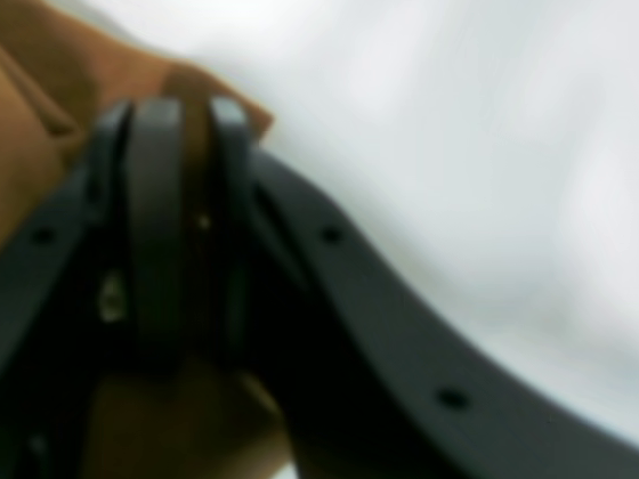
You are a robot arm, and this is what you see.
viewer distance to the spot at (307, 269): 79 mm.
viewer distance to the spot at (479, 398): 64 mm.
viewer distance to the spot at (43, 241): 79 mm.
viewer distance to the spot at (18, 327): 63 mm.
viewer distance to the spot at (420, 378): 65 mm.
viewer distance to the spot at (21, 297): 68 mm.
